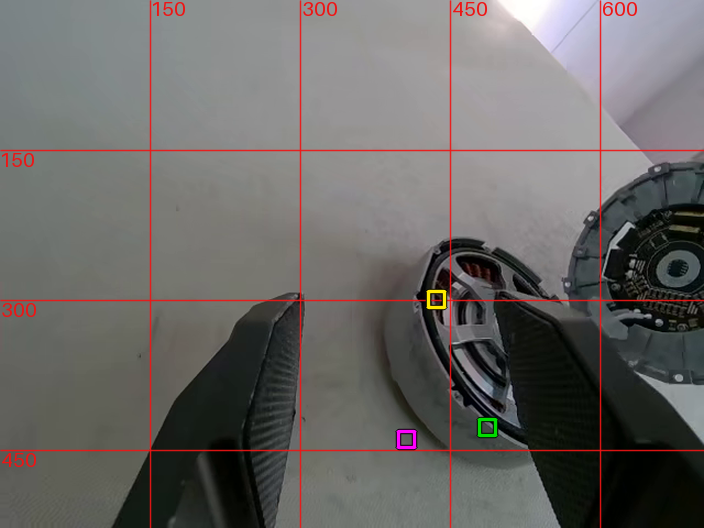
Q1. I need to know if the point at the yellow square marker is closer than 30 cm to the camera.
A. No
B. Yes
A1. B. Yes

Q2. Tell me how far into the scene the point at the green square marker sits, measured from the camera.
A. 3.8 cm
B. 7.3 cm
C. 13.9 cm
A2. C. 13.9 cm

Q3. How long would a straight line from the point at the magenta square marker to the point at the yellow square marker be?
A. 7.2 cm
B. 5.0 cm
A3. B. 5.0 cm

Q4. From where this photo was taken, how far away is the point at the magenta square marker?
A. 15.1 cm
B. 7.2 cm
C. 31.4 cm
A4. A. 15.1 cm

